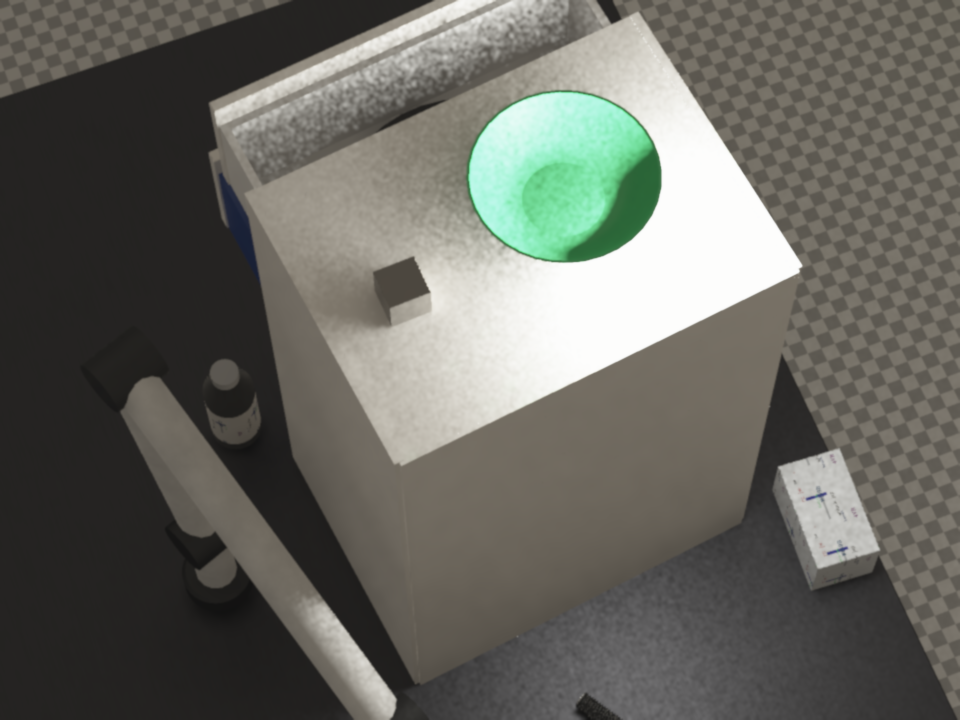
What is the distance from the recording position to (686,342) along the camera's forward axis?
7.757 feet

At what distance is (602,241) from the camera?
7.711 feet

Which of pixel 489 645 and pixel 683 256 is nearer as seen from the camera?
pixel 683 256

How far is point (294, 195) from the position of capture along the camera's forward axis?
2386mm

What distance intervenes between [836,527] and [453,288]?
679mm

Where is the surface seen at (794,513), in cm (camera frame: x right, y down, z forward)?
(33.5, 16.3, 285.8)

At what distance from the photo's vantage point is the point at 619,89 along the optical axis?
2.429m

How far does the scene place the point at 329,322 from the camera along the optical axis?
2.335m

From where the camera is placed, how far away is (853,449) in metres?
3.956

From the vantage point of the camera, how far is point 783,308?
2.412 metres

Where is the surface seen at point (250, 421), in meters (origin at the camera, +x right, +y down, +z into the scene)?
(-0.249, 0.067, 2.910)

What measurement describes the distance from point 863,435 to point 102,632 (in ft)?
4.831

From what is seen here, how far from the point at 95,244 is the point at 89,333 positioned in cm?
11.2

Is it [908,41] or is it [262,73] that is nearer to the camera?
[262,73]

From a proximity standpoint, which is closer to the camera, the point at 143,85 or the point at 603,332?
the point at 603,332

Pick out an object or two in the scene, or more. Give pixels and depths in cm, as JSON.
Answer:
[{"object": "box", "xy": [825, 519], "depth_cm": 284.5}, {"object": "cube", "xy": [402, 291], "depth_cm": 230.4}]

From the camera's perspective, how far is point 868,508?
391.8cm

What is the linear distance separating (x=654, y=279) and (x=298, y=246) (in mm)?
314
